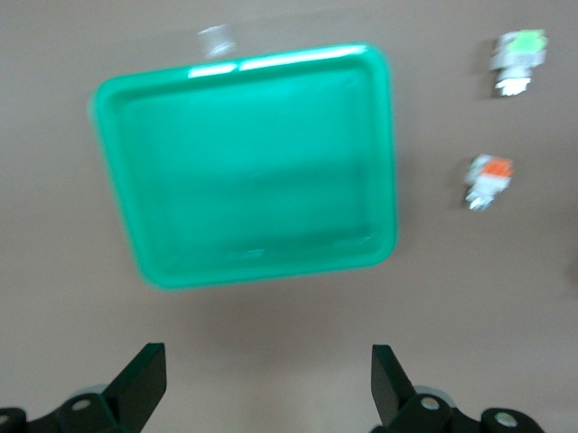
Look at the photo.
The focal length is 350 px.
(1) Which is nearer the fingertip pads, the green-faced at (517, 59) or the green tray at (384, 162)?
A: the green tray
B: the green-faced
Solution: A
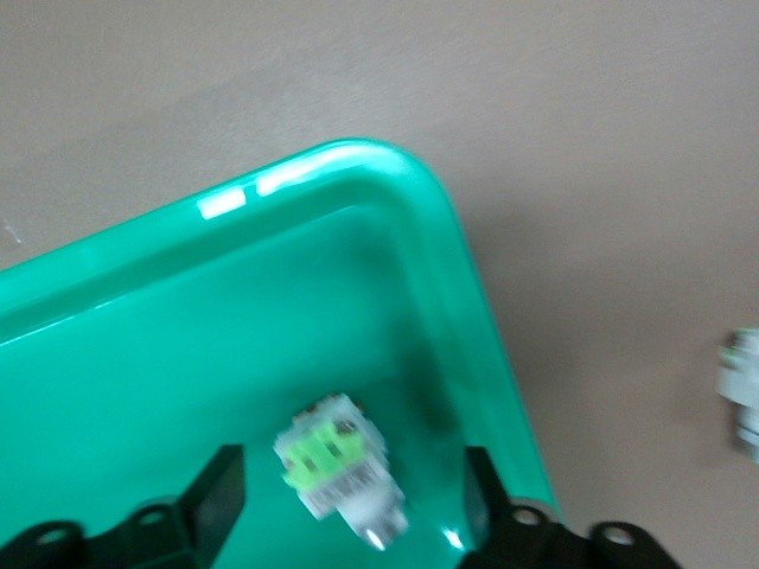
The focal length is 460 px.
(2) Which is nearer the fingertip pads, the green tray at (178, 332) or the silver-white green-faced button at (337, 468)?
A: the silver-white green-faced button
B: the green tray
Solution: A
